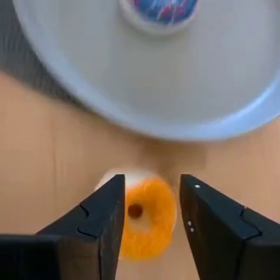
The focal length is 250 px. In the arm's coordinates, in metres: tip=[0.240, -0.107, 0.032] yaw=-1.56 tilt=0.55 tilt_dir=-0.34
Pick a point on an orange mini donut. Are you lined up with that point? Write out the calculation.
Orange mini donut: at (146, 218)
Going straight down, the gripper lands at: (135, 186)
Error right in the image ≈ 0.007 m
Error up in the image ≈ -0.016 m
Image right, in the arm's axes = (cos(yaw), sin(yaw)) = (cos(-1.56), sin(-1.56)) = (0.011, -1.000)
Image up, in the arm's axes = (-sin(yaw), cos(yaw)) = (1.000, 0.011)
Move = error right × image right + error up × image up = 0.007 × (0.011, -1.000) + (-0.016) × (1.000, 0.011) = (-0.016, -0.007) m
Target = tip + move = (0.240, -0.107) + (-0.016, -0.007) = (0.224, -0.114) m
Distance to move = √((-0.016)² + (-0.007)²) = 0.017 m
Lined up (within 0.02 m)? 0.017 < 0.02, so yes
